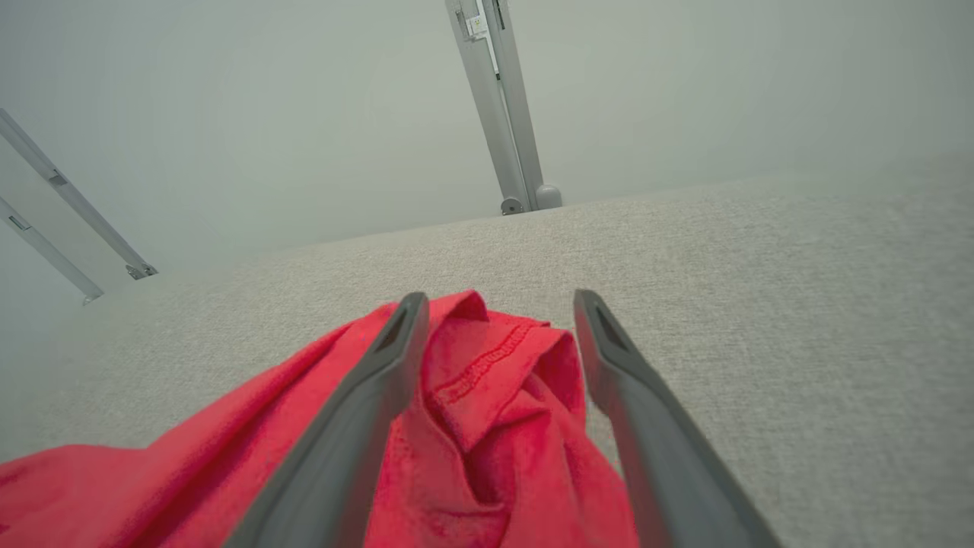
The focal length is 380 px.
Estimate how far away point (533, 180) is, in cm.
59.9
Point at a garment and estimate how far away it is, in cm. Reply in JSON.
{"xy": [472, 426], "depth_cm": 10.4}
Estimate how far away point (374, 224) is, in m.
0.711
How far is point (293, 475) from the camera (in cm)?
5.7
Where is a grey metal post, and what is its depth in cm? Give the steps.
Location: (498, 106)
Edges: (477, 110), (526, 96)
Span in pixels = √((526 - 477)² + (110 - 96)²) = 51 px
Actual span ≈ 7.2 cm
Depth = focal length × actual span / span in pixels = 380 × 7.2 / 51 = 53.6 cm
